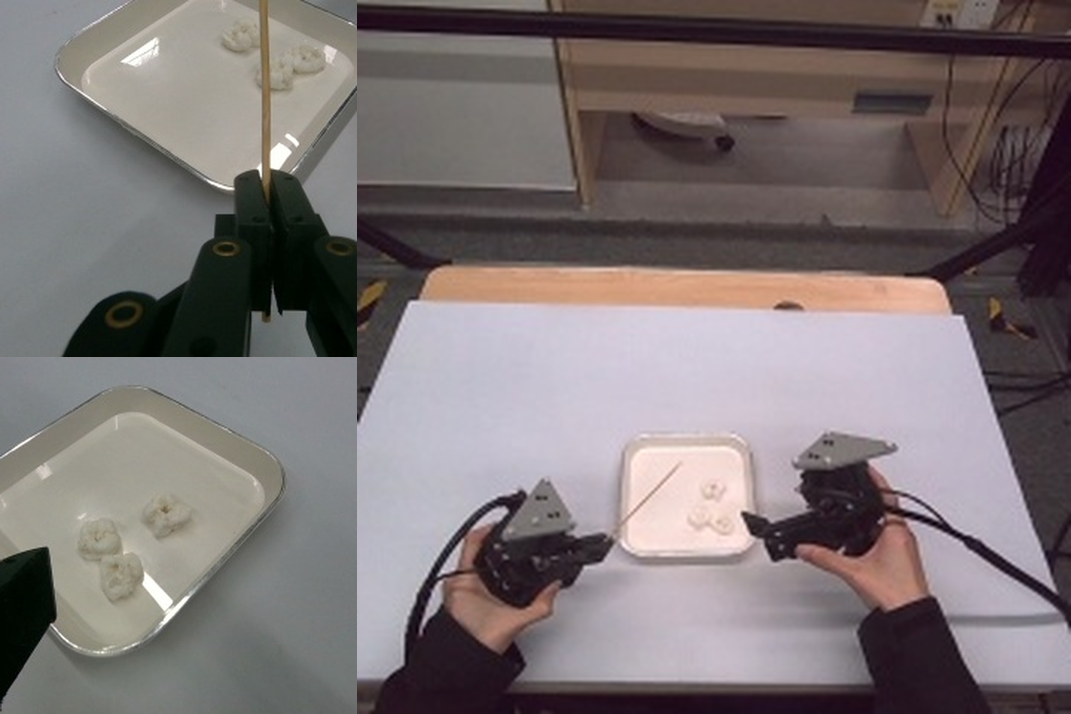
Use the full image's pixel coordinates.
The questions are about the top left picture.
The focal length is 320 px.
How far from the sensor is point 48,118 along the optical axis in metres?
0.192

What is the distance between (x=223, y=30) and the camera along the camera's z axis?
217 mm

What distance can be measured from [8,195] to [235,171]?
0.362ft

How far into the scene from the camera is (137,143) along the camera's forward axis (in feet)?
0.586

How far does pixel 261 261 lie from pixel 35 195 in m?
0.127

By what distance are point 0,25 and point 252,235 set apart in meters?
0.243

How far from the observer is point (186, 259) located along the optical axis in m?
0.143

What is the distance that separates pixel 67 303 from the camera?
13.9 cm

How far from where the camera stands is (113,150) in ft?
0.581

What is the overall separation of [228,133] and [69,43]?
105mm

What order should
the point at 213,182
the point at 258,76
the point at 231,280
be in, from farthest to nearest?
the point at 258,76
the point at 213,182
the point at 231,280

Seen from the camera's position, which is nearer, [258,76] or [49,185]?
[49,185]

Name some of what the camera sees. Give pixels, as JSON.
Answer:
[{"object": "thin wooden skewer", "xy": [263, 95]}]

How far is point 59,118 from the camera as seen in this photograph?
192mm

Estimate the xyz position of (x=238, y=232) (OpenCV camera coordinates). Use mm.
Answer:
(15, 13, 76)

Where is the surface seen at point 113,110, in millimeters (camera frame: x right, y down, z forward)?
(-35, -38, 189)

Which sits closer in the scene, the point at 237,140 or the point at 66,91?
the point at 237,140

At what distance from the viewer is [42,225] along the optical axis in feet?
0.519
